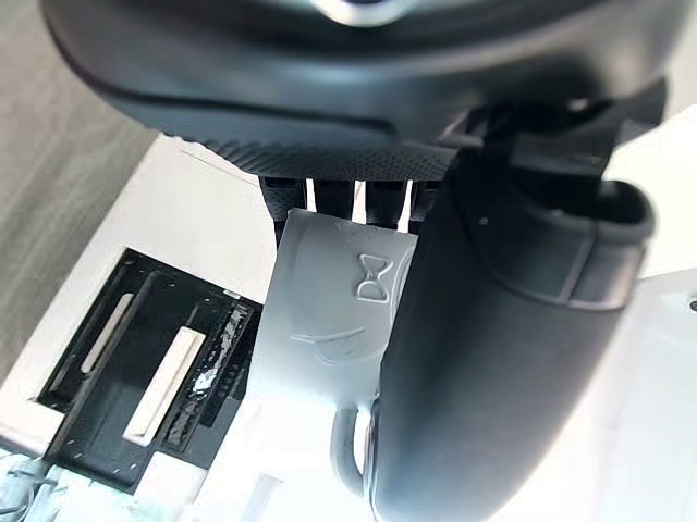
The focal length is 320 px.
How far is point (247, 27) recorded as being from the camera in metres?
0.040

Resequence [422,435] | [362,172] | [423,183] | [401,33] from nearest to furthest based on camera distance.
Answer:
1. [401,33]
2. [422,435]
3. [362,172]
4. [423,183]

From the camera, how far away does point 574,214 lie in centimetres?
4.2

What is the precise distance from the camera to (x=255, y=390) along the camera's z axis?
0.314 feet

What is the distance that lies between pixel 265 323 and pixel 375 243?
0.146 ft

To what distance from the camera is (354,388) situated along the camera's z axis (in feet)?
0.310

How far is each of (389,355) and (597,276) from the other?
1.55 inches

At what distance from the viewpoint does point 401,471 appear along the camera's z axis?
0.067 m

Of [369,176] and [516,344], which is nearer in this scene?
[516,344]

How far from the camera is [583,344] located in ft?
0.156

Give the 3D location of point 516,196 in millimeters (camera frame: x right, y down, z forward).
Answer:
(21, -11, 44)

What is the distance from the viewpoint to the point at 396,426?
6.6cm

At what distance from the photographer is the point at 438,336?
54 millimetres

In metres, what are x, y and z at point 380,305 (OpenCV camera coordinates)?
(0.005, 0.009, 0.102)

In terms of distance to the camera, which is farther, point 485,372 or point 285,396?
point 285,396

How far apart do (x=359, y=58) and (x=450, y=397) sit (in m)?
0.052

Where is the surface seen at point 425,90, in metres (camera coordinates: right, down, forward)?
(0.008, -0.025, 0.044)

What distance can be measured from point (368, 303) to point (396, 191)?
0.046 meters

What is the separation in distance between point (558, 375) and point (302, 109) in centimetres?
5.6

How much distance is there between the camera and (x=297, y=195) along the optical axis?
0.394 ft

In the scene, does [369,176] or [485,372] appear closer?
[485,372]

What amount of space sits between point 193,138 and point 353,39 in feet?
0.120

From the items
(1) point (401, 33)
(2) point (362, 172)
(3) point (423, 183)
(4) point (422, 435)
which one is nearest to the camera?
(1) point (401, 33)
